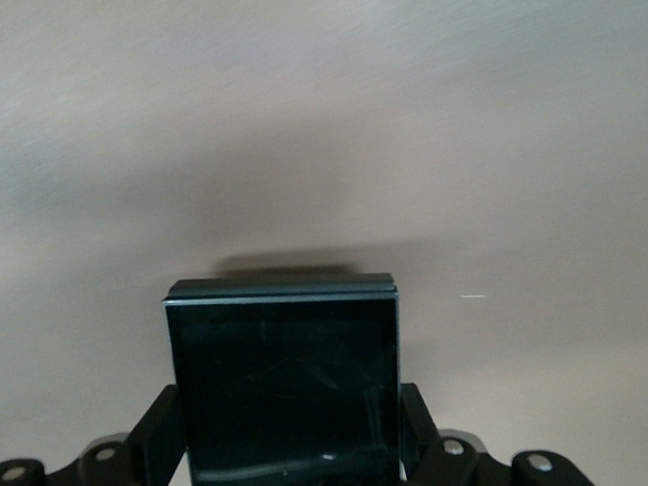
| the surface at (x=208, y=129) to the small square black folded phone @ (x=285, y=390) dist | 8.7 cm |
| the small square black folded phone @ (x=285, y=390) z distance from camera | 13.4 cm |
| depth at the surface at (x=356, y=219) | 15.1 cm |
| the surface at (x=208, y=129) distance from viewpoint | 13.8 cm |
| less depth (the surface at (x=589, y=454) vs the surface at (x=100, y=292)) | the surface at (x=100, y=292) |
| the surface at (x=334, y=415) depth | 13.5 cm |
| the surface at (x=608, y=428) camera distance | 18.9 cm |
| the surface at (x=390, y=296) z distance from camera | 12.5 cm |
